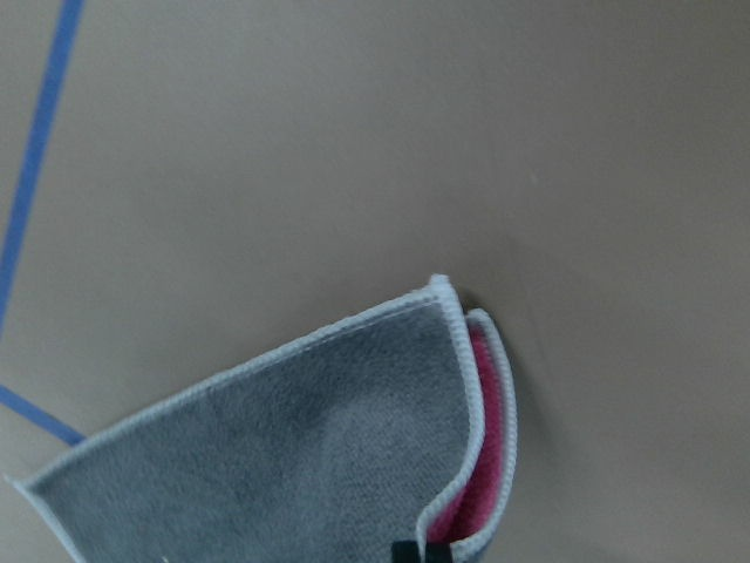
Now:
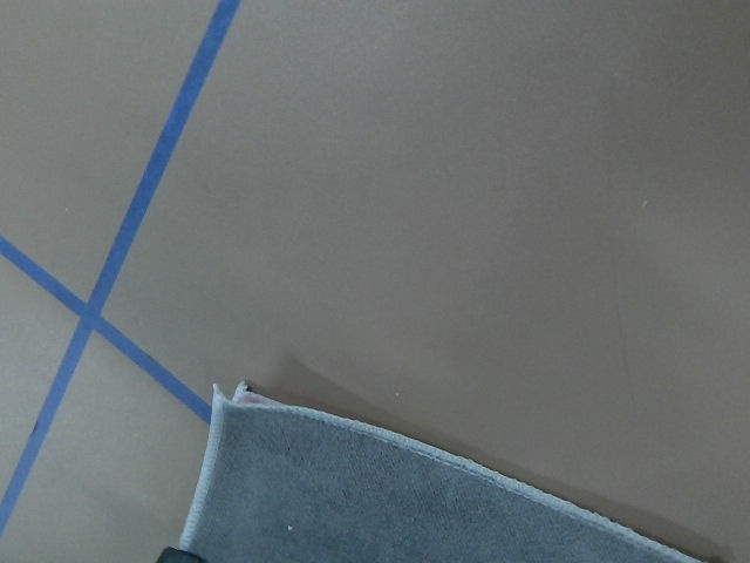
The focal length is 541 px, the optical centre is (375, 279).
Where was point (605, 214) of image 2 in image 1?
[494, 192]
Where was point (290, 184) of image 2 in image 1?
[160, 209]
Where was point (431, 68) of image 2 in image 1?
[285, 60]
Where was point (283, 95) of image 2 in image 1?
[135, 112]
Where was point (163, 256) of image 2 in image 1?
[44, 306]
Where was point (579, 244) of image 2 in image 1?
[473, 229]
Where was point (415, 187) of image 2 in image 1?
[291, 192]
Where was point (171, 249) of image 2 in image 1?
[51, 297]
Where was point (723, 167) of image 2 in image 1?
[608, 122]
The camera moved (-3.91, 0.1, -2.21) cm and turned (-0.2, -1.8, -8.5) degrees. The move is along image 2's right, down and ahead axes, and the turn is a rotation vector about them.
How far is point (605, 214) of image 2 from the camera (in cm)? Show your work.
Match in image 1: (494, 192)
Lens distortion: small
Corrected for the turn = (494, 192) rotated by (0.2, 1.8, 8.5) degrees = (524, 209)
Parallax in x = 524 - 605 = -81 px
Pixels from centre = 524 - 375 = 149 px
Depth = (focal length * move right - pixels from centre * move ahead) / parallax = (541 * (-3.91) - 149 * (-2.21)) / (-81) = (-2115.31 - (-329.29)) / (-81) = -1786.02 / (-81) = 22.0 cm
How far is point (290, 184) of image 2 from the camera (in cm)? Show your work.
Match in image 1: (160, 209)
Lens distortion: small
Corrected for the turn = (160, 209) rotated by (0.2, 1.8, 8.5) degrees = (192, 178)
Parallax in x = 192 - 290 = -98 px
Pixels from centre = 192 - 375 = -183 px
Depth = (focal length * move right - pixels from centre * move ahead) / parallax = (541 * (-3.91) - (-183) * (-2.21)) / (-98) = (-2115.31 - 404.43) / (-98) = -2519.74 / (-98) = 25.7 cm
